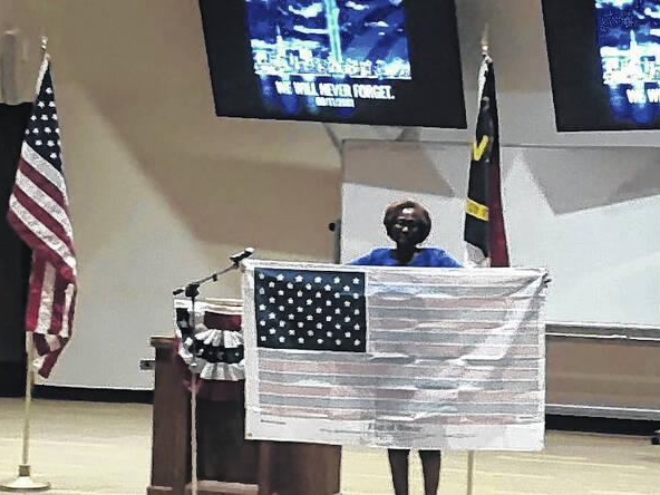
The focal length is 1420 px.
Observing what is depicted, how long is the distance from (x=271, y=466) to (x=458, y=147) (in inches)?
163

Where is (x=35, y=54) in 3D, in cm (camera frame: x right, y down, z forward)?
(-239, -157, 1150)

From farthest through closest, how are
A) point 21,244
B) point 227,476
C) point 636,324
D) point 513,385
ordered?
point 21,244 > point 636,324 > point 227,476 > point 513,385

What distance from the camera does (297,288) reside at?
5.73 m

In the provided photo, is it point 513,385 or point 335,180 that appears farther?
point 335,180

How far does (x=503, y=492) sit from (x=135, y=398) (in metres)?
4.51

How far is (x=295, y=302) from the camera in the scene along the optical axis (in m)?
5.73

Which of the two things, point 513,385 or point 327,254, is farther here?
point 327,254

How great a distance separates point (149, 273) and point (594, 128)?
3.84m

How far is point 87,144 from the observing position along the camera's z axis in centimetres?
1144

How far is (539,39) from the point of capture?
10.4 metres

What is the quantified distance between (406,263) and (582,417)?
16.6 ft

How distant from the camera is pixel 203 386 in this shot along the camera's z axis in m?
6.64

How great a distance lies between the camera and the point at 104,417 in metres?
10.6

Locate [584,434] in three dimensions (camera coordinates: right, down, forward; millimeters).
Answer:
(1858, 1362, 10347)

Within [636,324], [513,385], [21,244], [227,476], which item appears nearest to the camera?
[513,385]

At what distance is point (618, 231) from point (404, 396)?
453 cm

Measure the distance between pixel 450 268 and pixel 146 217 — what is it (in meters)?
5.91

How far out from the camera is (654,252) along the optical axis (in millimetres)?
9667

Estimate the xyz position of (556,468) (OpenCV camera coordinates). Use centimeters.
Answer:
(137, 134, 859)

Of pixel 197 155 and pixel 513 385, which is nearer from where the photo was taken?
pixel 513 385

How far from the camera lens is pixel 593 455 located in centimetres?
922

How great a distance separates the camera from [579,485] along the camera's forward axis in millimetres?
7934
